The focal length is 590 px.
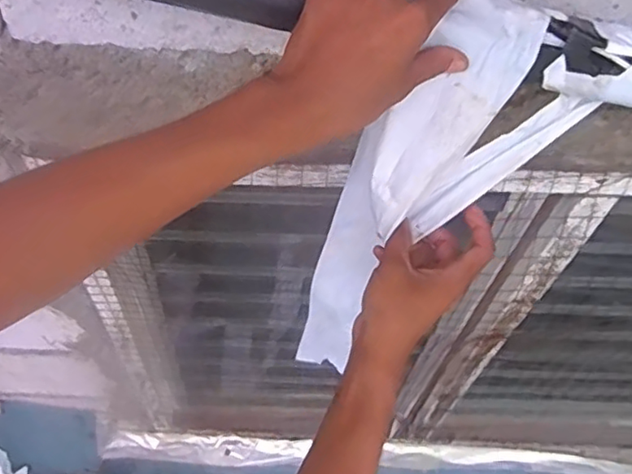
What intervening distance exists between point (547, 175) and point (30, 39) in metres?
0.50

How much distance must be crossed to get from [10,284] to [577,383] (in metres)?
1.15

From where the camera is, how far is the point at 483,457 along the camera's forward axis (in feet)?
4.51

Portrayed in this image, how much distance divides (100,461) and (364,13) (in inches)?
50.04

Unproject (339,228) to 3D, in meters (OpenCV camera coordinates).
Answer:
(0.022, -0.010, 0.619)

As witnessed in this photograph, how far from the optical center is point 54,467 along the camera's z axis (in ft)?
4.17

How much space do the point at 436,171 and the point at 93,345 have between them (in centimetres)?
73.3

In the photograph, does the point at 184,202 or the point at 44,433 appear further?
the point at 44,433

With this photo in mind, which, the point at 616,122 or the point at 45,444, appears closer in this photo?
the point at 616,122

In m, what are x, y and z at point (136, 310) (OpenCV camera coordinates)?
(-0.271, 0.111, 0.870)

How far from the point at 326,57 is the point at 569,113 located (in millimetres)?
225

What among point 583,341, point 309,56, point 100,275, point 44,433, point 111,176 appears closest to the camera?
point 111,176

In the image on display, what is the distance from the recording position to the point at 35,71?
19.55 inches

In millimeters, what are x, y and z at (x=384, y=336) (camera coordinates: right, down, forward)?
(52, 77, 476)

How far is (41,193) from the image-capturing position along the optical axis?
28.0cm

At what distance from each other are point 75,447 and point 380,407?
1059mm

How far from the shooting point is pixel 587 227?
0.68 m

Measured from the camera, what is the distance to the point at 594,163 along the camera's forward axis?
611mm

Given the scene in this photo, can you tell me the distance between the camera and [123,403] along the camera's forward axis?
1.17 metres

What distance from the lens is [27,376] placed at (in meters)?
1.06

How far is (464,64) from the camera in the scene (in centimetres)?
40.5

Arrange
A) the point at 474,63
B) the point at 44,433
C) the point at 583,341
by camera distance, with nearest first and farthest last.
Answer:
1. the point at 474,63
2. the point at 583,341
3. the point at 44,433
